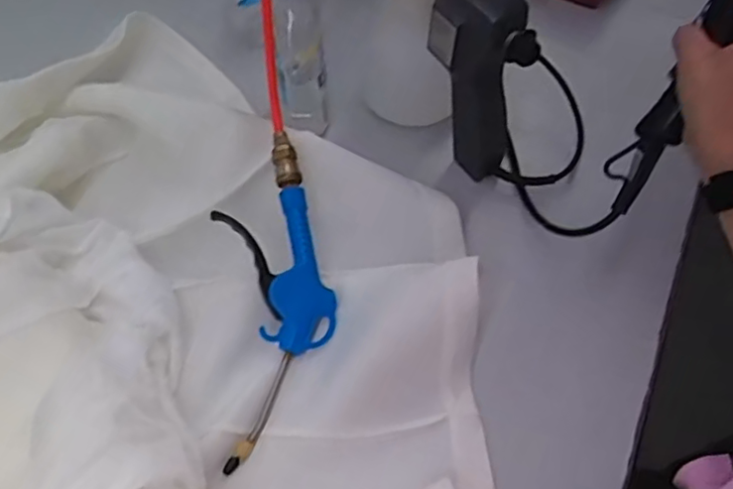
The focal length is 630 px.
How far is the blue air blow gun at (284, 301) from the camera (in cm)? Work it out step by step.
Edge pixels: (284, 132), (223, 473)
Real size ≈ 29.3 cm
Size in pixels = √((284 - 223)² + (473 - 132)²) = 346 px
Distance = focal length × real size / size in pixels = 630 × 29.3 / 346 = 53.3 cm
